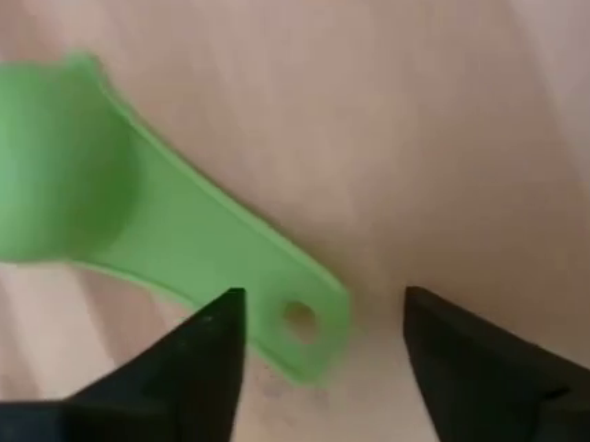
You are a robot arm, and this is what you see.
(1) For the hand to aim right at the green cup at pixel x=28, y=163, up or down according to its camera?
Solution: up
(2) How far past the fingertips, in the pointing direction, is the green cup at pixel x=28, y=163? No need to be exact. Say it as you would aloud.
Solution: thirteen millimetres
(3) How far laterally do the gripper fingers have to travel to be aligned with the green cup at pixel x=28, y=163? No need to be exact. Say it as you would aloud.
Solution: seventy-four millimetres left
